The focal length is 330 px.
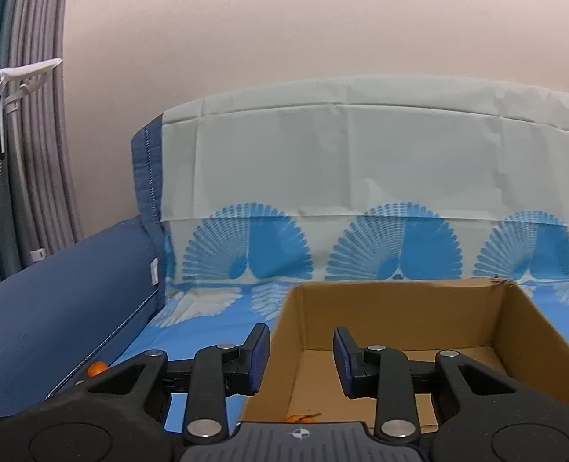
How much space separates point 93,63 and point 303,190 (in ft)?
2.70

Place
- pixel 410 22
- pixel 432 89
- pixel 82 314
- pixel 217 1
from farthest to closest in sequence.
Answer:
pixel 217 1
pixel 410 22
pixel 432 89
pixel 82 314

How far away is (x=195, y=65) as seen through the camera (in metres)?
0.78

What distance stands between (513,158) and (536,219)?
138 mm

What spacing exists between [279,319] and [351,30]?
2.347ft

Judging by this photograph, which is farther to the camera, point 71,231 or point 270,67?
point 71,231

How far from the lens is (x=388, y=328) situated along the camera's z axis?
1.274ft

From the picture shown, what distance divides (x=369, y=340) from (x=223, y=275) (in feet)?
1.19

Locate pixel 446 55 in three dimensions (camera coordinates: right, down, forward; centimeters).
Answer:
(39.2, -44.5, 65.8)

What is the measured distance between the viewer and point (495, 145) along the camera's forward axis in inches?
21.62

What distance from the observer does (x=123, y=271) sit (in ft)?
1.80

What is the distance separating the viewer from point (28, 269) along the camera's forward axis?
42.6cm

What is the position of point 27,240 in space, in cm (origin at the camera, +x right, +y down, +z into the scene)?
(-70.4, 0.8, 69.3)

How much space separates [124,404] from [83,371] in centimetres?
47.0

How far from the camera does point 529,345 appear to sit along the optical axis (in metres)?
0.27

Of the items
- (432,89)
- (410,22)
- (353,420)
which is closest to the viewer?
(353,420)

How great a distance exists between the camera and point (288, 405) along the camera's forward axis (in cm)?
31.9

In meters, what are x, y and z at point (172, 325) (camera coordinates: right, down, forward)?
(-0.212, 0.172, 0.572)

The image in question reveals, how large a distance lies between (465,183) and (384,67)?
34.8cm

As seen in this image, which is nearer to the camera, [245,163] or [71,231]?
[245,163]

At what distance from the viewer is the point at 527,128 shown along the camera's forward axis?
1.737ft

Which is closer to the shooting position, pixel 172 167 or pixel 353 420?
pixel 353 420

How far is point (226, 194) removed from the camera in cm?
65.0
